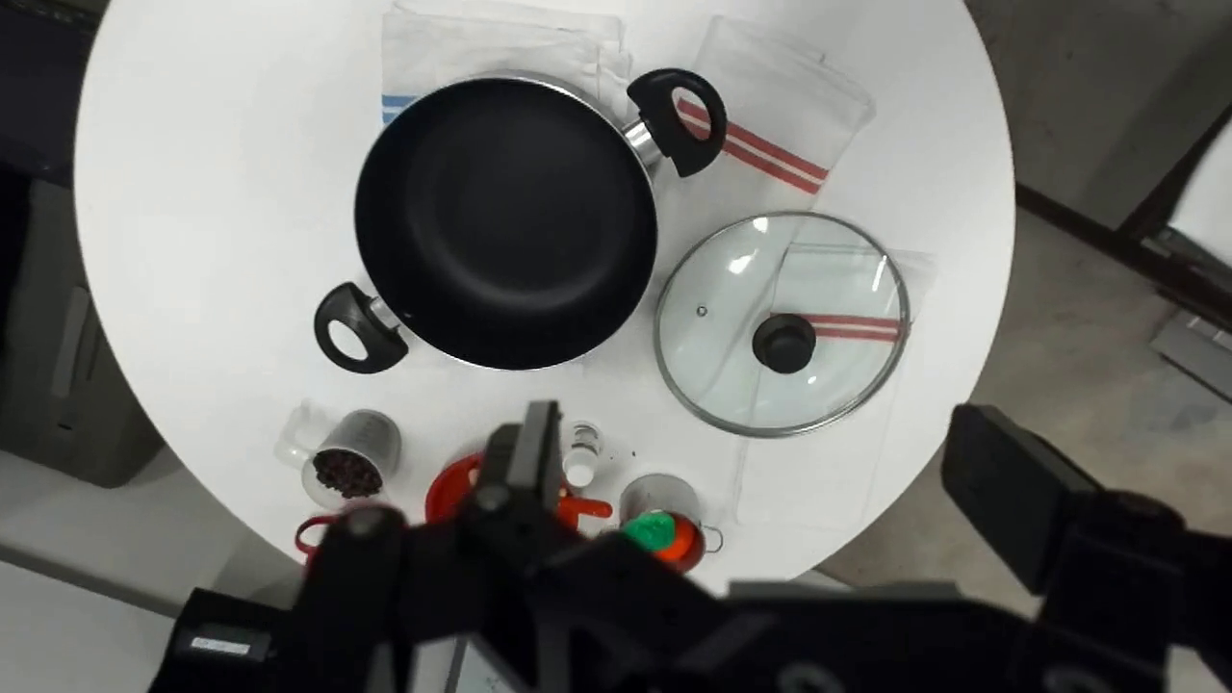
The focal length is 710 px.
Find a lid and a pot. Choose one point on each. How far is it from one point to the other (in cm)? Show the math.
Lid: pixel (784, 319), depth ≈ 69.7 cm
Pot: pixel (506, 224), depth ≈ 67.4 cm
Difference in the image plane ≈ 28.5 cm
Depth difference = 69.7 - 67.4 = 2.3 cm
Straight-line distance = √(difference in the image plane² + depth difference²) = √(28.5² + 2.3²) = 28.6 cm
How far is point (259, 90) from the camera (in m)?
0.63
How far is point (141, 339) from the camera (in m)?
0.75
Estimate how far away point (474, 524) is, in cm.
10.9
